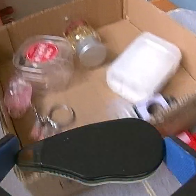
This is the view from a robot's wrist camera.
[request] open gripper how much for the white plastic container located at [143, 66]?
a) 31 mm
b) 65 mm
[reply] b) 65 mm
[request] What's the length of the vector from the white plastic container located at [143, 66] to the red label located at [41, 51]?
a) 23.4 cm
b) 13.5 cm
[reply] b) 13.5 cm
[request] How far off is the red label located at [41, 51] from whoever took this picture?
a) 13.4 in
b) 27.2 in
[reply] a) 13.4 in
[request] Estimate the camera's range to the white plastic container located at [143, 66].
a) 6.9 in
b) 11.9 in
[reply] b) 11.9 in
